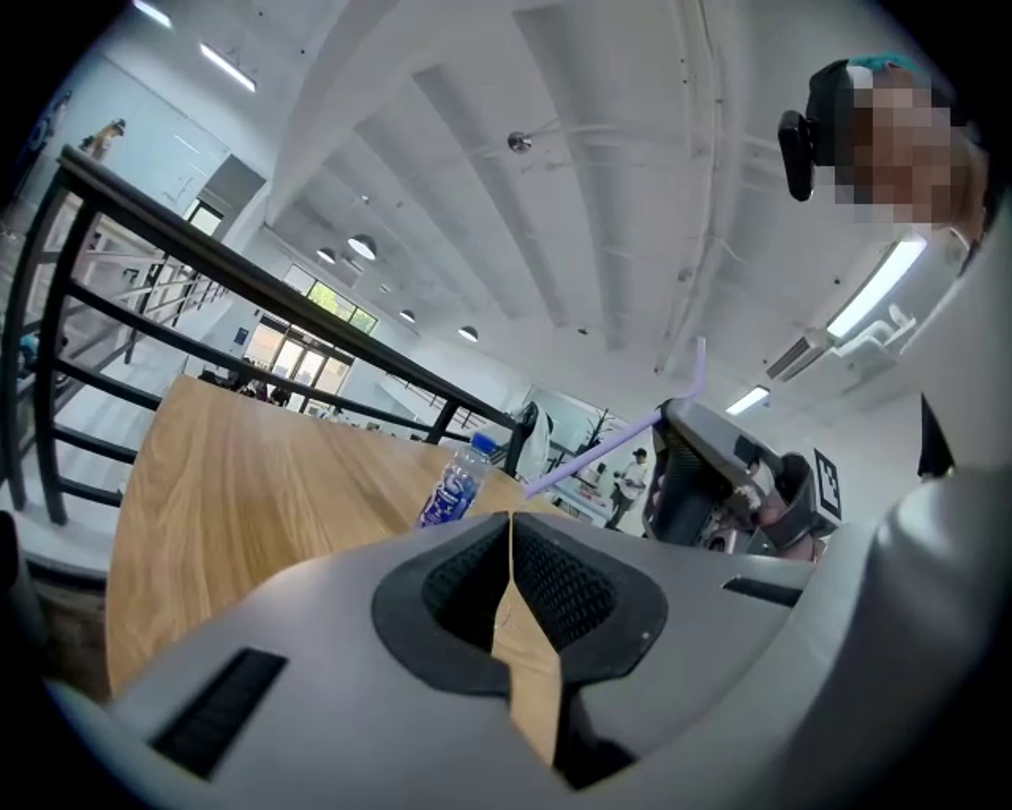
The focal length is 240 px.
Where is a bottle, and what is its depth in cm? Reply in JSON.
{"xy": [454, 494], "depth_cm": 35.4}
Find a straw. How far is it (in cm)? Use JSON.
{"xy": [652, 418], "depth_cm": 18.0}
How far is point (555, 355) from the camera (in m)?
5.843
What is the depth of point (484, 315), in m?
6.819
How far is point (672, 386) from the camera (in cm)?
468.3
